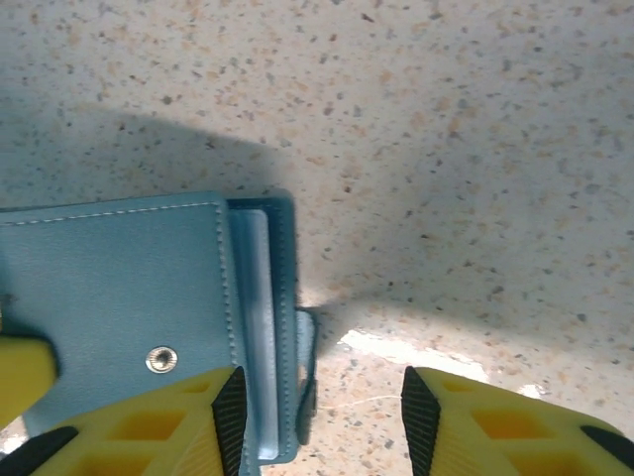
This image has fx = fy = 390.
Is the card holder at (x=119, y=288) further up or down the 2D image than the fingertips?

up

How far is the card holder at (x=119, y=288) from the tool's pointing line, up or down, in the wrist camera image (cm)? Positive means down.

-0.7

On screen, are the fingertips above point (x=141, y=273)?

no

